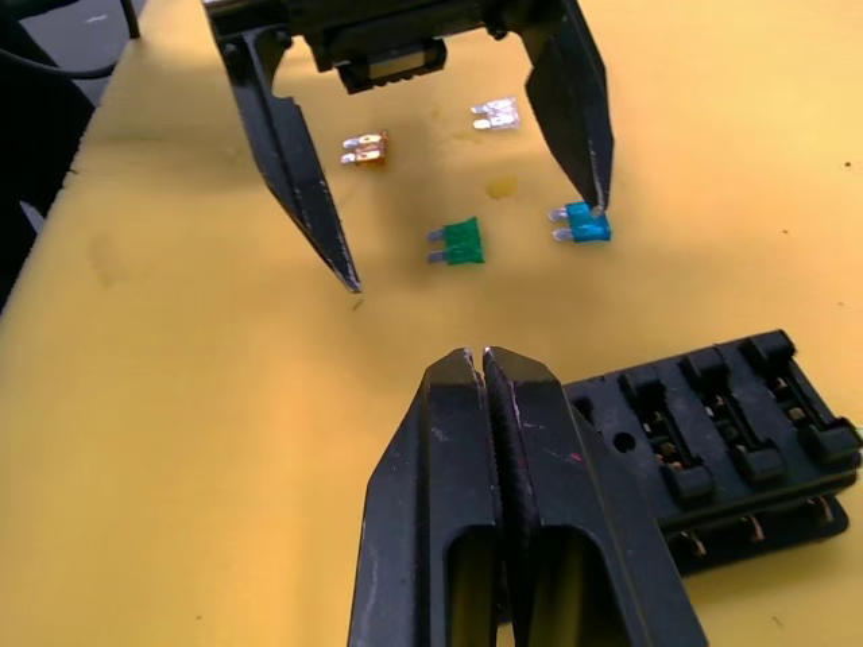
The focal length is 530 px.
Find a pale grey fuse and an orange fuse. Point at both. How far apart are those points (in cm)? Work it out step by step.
Pale grey fuse: pixel (495, 113), depth ≈ 22.4 cm
Orange fuse: pixel (366, 150), depth ≈ 21.4 cm
Difference across the image ≈ 5.7 cm
Depth difference = 22.4 - 21.4 = 1.0 cm
Straight-line distance = √(difference across the image² + depth difference²) = √(5.7² + 1.0²) = 5.8 cm
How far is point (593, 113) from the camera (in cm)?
14.9
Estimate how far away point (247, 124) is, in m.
0.138
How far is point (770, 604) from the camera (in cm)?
12.1
